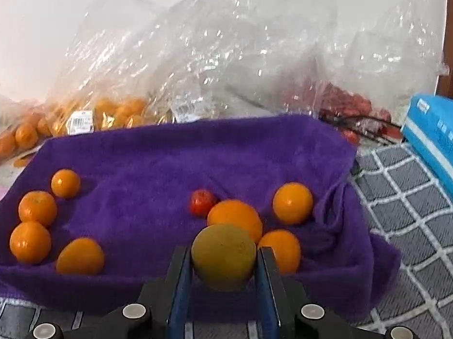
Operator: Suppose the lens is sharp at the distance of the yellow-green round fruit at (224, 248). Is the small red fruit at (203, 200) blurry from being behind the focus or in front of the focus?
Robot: behind the focus
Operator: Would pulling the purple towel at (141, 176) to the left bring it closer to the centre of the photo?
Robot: no
